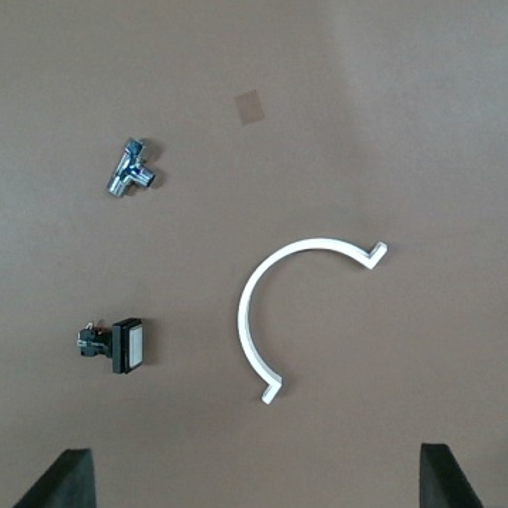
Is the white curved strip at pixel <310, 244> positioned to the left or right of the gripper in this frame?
right
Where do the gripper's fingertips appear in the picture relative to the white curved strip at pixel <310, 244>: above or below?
below
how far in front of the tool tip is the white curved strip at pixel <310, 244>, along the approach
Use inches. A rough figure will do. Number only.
15
